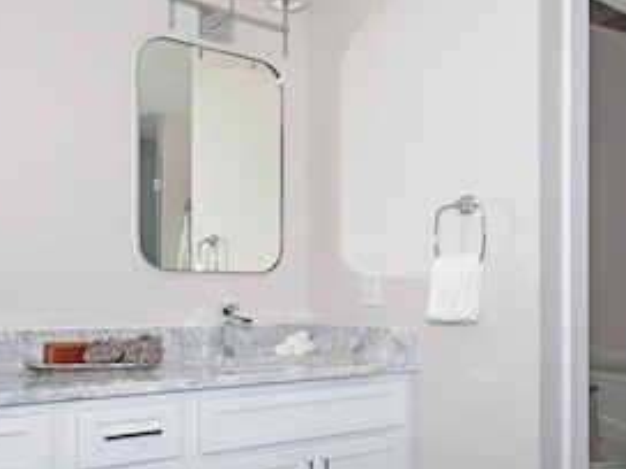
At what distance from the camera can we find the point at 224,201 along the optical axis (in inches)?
100

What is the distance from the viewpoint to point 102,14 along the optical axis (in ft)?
7.57

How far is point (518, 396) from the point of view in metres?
1.86

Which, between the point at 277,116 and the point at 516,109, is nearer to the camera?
the point at 516,109

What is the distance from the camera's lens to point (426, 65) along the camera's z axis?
2236mm

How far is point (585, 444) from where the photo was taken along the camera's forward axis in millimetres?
1905

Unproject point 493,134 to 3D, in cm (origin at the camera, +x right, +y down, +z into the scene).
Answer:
(50, -27, 200)

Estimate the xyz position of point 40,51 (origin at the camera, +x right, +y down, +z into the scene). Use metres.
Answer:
(-0.84, -0.55, 2.16)

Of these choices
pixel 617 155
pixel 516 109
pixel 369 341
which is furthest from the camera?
pixel 617 155

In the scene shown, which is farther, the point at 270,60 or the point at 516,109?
the point at 270,60

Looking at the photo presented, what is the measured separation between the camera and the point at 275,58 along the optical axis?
2.72m

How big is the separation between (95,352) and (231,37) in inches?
49.9

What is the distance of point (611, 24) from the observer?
334 cm

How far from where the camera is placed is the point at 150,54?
7.89 ft

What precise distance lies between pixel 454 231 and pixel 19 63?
1.40 m

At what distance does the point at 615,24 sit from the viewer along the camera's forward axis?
3327mm

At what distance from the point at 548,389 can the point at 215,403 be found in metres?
0.89

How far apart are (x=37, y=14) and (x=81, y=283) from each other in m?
0.83

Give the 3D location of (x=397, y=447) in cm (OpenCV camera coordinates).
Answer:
(27, 68, 217)

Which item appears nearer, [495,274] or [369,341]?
[495,274]

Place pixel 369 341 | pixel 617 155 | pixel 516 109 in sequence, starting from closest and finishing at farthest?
pixel 516 109 → pixel 369 341 → pixel 617 155

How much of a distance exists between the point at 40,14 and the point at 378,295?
1.38 m

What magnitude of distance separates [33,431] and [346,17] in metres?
1.79
